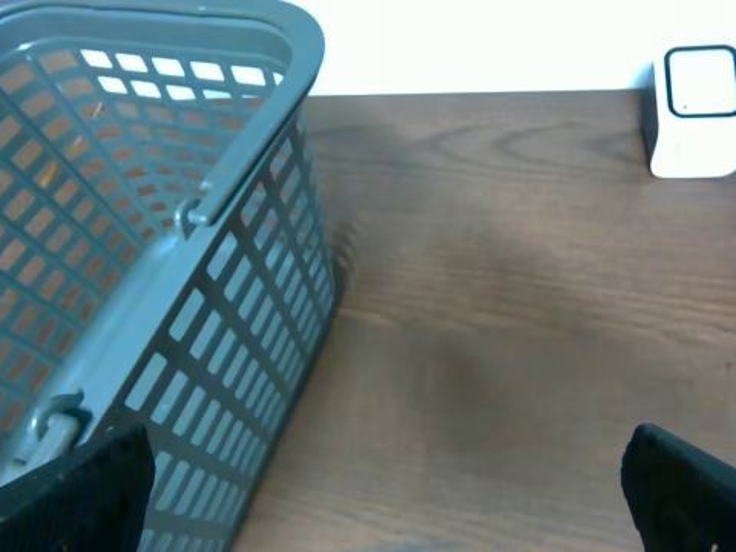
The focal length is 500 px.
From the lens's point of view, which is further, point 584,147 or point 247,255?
point 584,147

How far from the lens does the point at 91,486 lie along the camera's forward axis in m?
0.08

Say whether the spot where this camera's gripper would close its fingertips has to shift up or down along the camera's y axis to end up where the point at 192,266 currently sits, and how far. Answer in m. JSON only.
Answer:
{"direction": "up", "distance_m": 0.038}

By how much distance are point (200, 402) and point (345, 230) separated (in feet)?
1.03

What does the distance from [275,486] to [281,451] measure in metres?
0.03

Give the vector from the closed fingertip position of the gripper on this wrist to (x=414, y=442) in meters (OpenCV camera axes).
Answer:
(0.038, 0.109, 0.331)

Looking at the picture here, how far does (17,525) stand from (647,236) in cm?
54.3

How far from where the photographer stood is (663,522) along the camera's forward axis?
0.08 meters

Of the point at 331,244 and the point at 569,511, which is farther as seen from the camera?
the point at 331,244

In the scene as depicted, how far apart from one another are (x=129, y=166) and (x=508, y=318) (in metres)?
0.39

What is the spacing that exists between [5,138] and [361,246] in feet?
1.08

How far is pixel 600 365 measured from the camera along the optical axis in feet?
1.42

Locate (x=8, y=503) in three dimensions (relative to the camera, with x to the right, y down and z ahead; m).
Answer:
(-0.047, 0.030, 0.065)

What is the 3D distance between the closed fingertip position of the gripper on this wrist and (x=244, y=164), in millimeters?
174

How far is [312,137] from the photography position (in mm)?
659

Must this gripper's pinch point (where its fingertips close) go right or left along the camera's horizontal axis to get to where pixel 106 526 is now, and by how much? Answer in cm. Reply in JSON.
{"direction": "left", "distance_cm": 4.7}

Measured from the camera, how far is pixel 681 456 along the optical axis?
79mm

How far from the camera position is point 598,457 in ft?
1.29

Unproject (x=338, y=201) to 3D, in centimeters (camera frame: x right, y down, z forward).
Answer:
(-3.5, -8.7, 58.9)

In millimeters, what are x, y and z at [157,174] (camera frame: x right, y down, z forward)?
(-207, -100, 496)

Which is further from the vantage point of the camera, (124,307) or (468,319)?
(124,307)

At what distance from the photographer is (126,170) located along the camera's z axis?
49.2cm

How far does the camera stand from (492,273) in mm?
501

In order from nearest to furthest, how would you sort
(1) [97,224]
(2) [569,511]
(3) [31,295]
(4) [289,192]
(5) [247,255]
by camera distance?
(5) [247,255] < (4) [289,192] < (2) [569,511] < (3) [31,295] < (1) [97,224]

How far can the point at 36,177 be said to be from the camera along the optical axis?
43.3 cm

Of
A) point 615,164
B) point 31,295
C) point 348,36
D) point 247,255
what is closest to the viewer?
point 247,255

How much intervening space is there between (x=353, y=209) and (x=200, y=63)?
9.97 inches
